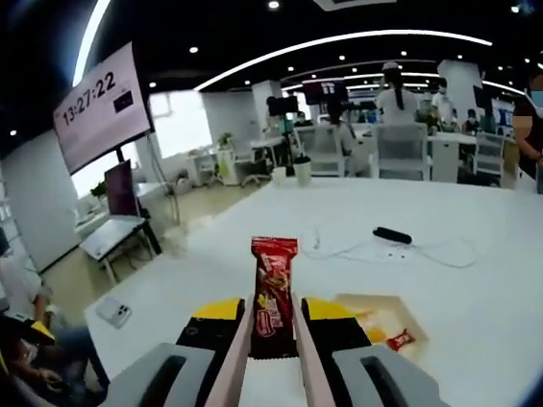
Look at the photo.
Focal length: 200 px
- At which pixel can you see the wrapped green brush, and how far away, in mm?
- I can't answer that: there isn't a wrapped green brush in the photo.
- Point to the shallow container, then give the depth in mm.
- (385, 323), 257 millimeters
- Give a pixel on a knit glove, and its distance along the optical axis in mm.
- This photo doesn't show any knit glove.
